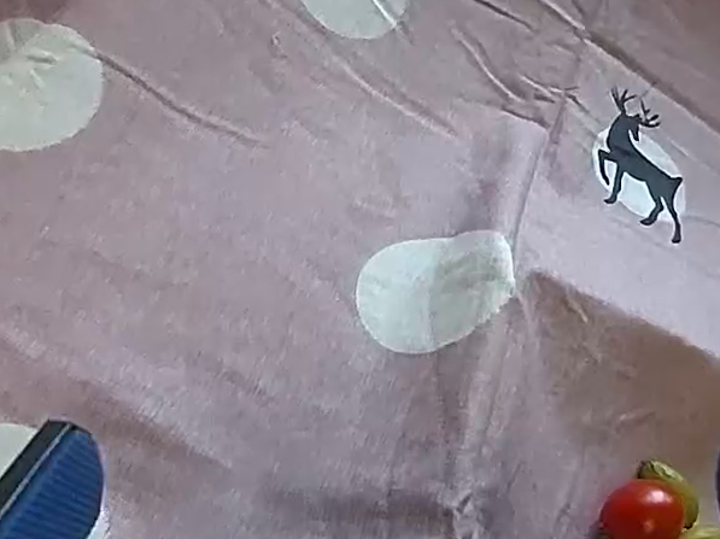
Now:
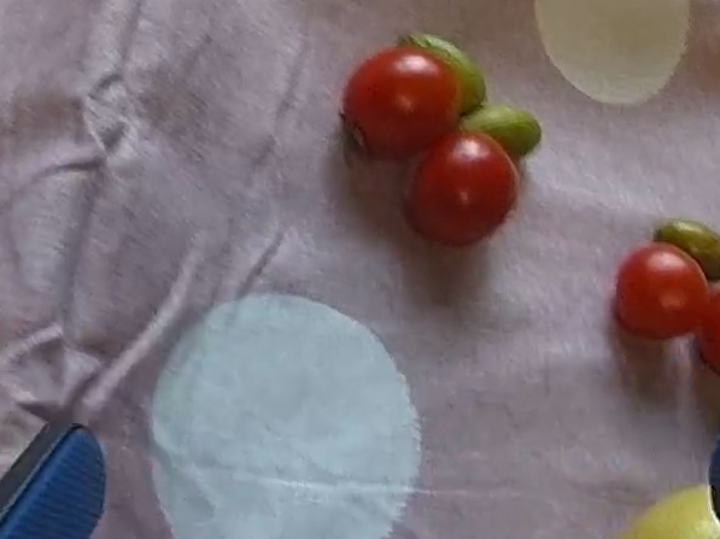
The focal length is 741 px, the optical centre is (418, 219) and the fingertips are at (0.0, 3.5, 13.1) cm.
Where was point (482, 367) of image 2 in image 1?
out of view
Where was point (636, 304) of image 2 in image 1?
out of view
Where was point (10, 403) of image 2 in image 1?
out of view
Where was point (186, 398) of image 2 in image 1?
out of view
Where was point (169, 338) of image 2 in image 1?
out of view
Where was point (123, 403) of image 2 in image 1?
out of view
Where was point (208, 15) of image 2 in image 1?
[523, 443]
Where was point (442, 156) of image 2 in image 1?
out of view
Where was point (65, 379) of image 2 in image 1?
out of view
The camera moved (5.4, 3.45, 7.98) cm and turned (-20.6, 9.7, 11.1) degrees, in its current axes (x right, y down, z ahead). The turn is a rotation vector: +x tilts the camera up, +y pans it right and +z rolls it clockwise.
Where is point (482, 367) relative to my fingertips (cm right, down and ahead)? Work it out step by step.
Same point in image 1: out of view, so can't triangulate
Depth by eye ≈ 19.2 cm
Right of the camera = (x - centre x) * depth / focal length = (482 - 418) * 19.2 / 741 = 1.7 cm
Down from the camera = (y - centre y) * depth / focal length = (367 - 219) * 19.2 / 741 = 3.8 cm
From the fingertips = (right, down, depth) - fingertips = (1.7, 3.8, 19.2) - (0.0, 3.5, 13.1) = (1.7, 0.3, 6.1) cm
Would the fingertips close on that exact spot? no
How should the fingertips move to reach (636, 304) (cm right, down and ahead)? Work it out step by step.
Same point in image 1: out of view, so can't triangulate
Depth by eye ≈ 20.6 cm
Right of the camera ≈ 6.3 cm
Down from the camera ≈ 2.5 cm
From the fingertips = (right, down, depth) - fingertips = (6.3, 2.5, 20.6) - (0.0, 3.5, 13.1) = (6.3, -1.0, 7.5) cm
Would the fingertips close on that exact spot? no
